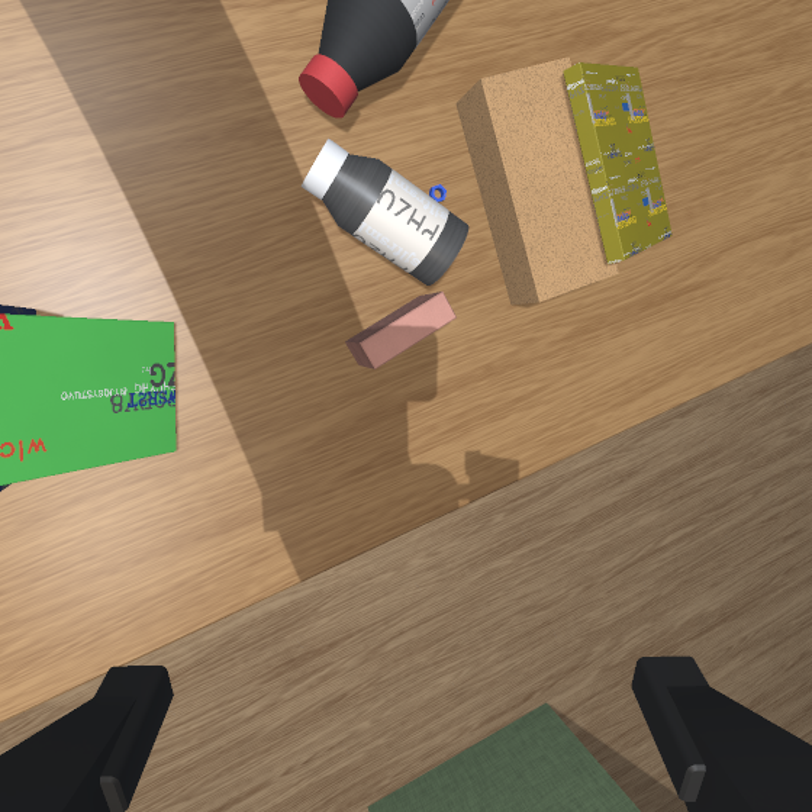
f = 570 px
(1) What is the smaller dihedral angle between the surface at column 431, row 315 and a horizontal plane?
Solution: 0 degrees
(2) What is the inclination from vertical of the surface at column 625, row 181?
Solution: 61 degrees
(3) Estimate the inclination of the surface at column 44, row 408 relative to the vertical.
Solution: 46 degrees
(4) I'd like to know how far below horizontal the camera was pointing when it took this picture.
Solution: 71 degrees
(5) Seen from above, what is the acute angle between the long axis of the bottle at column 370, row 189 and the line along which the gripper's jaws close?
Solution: 31 degrees
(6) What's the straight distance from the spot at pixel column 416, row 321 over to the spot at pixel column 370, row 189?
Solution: 0.075m
